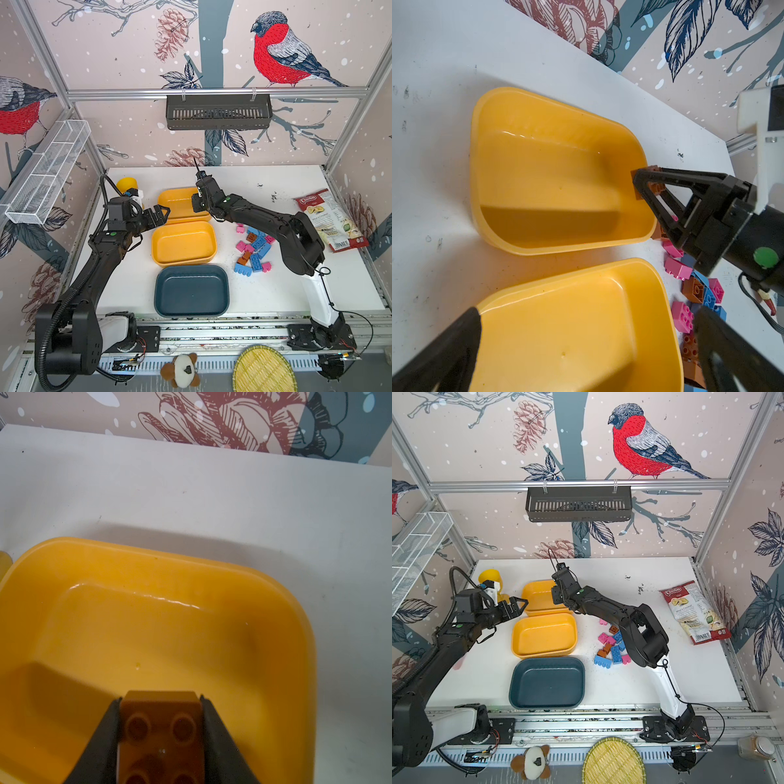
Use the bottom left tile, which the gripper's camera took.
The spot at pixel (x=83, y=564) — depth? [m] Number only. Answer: 0.203
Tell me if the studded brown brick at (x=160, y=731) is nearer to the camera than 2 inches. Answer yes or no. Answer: No.
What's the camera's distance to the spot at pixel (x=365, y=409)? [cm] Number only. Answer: 26.5
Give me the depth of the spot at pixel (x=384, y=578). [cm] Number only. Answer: 23.7
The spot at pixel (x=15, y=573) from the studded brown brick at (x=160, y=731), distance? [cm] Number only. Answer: 18.3
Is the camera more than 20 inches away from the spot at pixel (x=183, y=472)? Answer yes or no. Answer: No.
